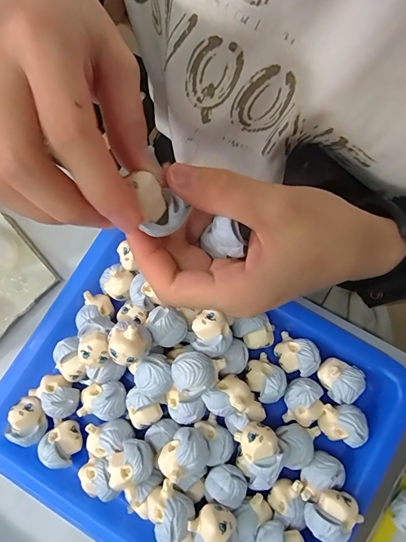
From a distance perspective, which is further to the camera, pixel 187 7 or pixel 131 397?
pixel 131 397

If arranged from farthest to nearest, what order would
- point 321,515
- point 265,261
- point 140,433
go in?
point 140,433 → point 321,515 → point 265,261

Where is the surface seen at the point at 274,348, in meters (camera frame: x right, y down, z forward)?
(0.045, 0.050, 0.241)

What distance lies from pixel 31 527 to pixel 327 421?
0.19m

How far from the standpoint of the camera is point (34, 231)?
0.892 feet

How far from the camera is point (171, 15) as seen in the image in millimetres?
211

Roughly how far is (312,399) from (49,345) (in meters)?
0.16

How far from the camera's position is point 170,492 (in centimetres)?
19.9

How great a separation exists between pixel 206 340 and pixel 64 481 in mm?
122

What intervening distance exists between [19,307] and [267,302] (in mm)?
171

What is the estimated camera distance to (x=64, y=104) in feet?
0.43

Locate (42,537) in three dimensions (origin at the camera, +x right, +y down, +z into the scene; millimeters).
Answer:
(-100, 166, 223)

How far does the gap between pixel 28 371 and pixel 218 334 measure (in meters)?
0.12

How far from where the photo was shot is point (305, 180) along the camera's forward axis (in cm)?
22.8

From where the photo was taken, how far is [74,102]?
13.3 cm

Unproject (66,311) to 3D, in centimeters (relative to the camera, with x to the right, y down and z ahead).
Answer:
(-8.7, 2.7, 23.6)

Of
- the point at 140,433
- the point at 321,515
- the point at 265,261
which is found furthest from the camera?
the point at 140,433

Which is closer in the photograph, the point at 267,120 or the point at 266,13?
the point at 266,13

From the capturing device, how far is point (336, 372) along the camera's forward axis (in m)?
0.23

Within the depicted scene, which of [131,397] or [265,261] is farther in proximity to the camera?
[131,397]

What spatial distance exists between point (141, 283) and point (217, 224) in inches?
2.73

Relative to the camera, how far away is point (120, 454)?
0.669ft

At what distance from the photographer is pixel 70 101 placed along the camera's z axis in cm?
13.3
